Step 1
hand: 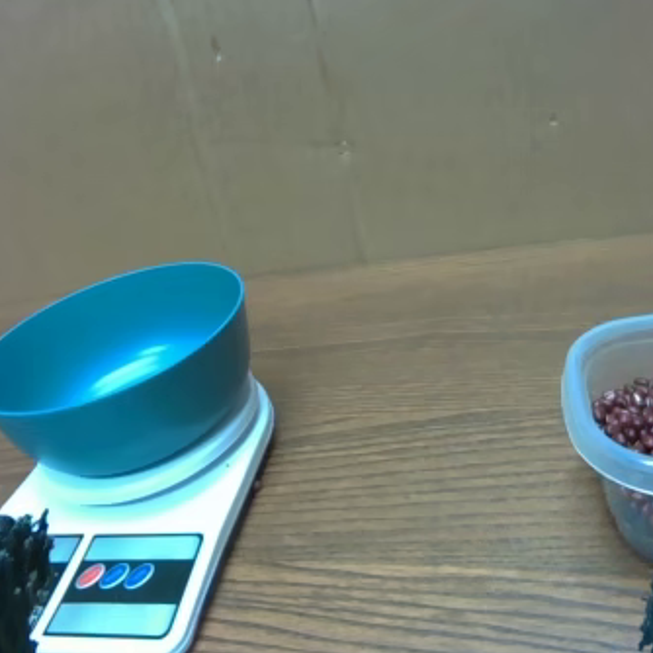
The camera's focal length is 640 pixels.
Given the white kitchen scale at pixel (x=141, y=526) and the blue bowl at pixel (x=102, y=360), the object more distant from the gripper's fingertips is the blue bowl.
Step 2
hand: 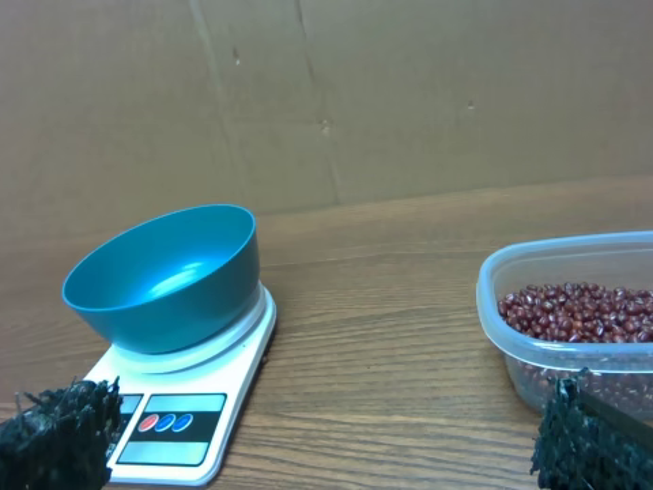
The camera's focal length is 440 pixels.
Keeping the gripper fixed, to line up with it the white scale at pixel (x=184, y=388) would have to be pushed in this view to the right.
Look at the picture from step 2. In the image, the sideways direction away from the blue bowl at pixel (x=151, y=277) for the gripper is right.
